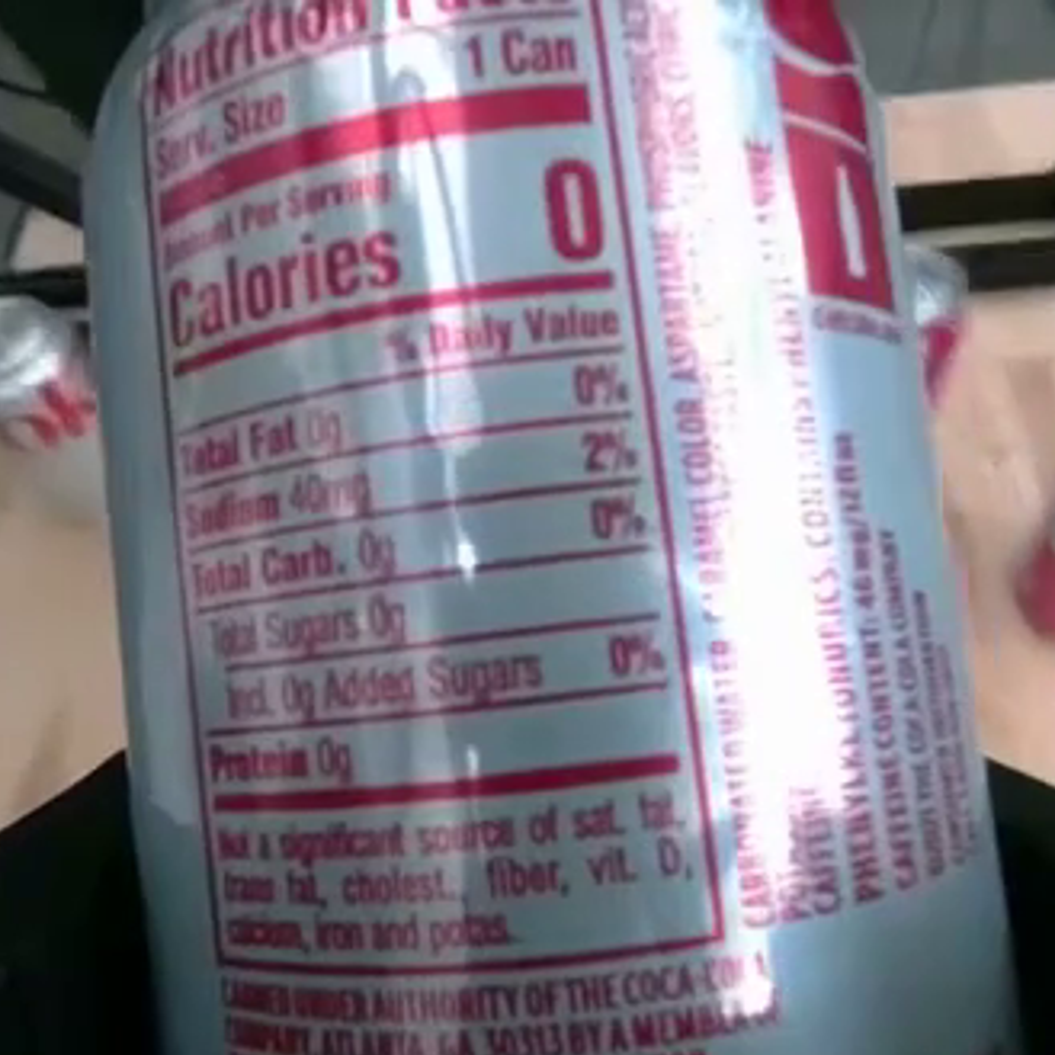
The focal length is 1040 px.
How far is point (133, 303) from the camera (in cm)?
7.6
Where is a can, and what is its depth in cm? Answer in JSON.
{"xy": [521, 578], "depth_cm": 6.4}
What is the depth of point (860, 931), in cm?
6.5
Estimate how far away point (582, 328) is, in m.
0.066
